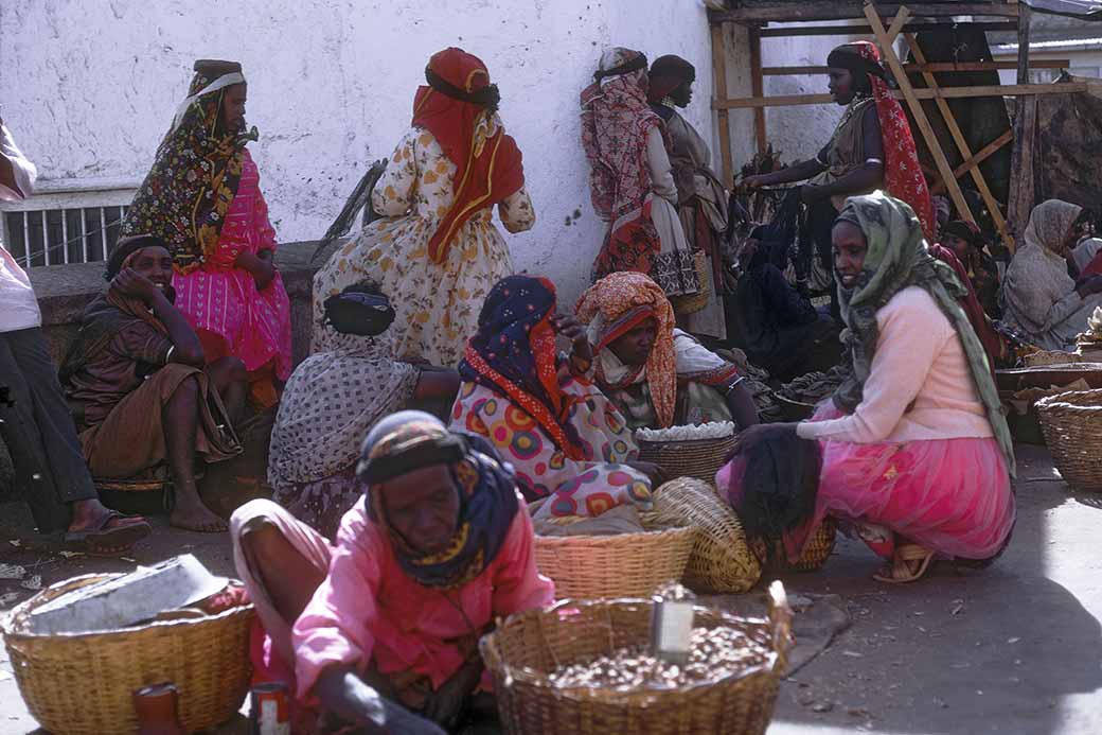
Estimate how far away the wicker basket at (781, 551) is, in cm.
508.6
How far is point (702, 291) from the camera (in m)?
8.219
